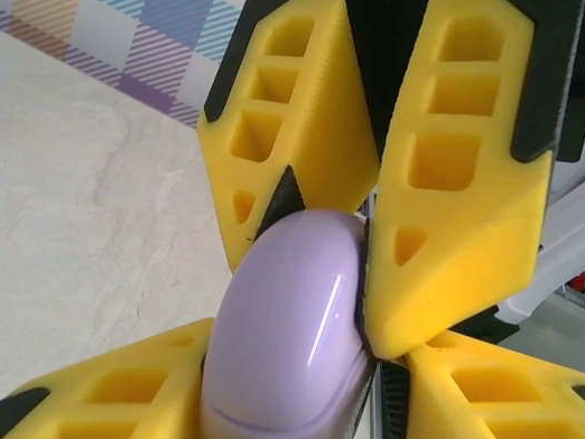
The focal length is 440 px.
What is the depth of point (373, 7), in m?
0.107
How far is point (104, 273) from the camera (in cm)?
40.3
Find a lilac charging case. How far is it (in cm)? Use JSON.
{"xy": [285, 376], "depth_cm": 5.8}
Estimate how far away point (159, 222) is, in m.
0.480
